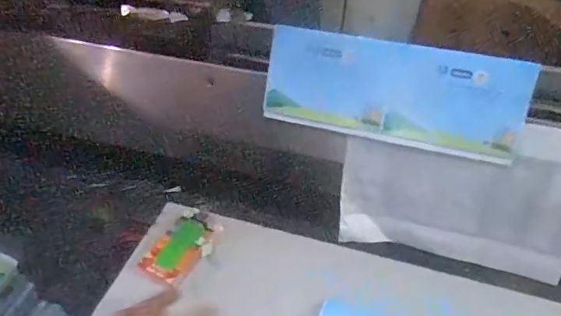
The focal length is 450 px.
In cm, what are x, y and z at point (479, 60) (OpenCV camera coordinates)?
(22.6, -11.0, 50.4)

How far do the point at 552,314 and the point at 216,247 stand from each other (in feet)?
1.275

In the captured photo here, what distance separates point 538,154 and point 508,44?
1.843 ft

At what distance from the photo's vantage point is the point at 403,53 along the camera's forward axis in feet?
1.750

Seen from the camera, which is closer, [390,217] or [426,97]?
[426,97]

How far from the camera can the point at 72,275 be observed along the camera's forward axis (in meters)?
1.068

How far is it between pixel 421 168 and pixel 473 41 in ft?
1.911

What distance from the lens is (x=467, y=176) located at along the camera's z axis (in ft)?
1.785

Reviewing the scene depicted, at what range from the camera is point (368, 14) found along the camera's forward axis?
3.567ft

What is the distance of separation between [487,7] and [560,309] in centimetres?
70.1

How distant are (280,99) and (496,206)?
302 millimetres

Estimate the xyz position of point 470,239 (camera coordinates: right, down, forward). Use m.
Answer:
(0.253, 0.109, 0.587)

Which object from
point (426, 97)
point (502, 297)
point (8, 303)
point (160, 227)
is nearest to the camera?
point (502, 297)

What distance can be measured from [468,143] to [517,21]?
0.561 meters

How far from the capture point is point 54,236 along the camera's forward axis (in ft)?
3.420

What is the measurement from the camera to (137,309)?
40.1 cm

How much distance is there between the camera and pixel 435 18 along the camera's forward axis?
104.2cm

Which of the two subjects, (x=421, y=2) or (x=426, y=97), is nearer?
(x=426, y=97)

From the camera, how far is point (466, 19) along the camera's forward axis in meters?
0.998

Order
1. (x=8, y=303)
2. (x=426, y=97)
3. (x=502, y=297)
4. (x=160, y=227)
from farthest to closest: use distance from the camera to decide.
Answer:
(x=8, y=303) > (x=160, y=227) > (x=426, y=97) > (x=502, y=297)

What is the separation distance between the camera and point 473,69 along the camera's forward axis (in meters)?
0.508

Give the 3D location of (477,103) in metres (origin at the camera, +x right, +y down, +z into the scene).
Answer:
(0.228, -0.063, 0.514)
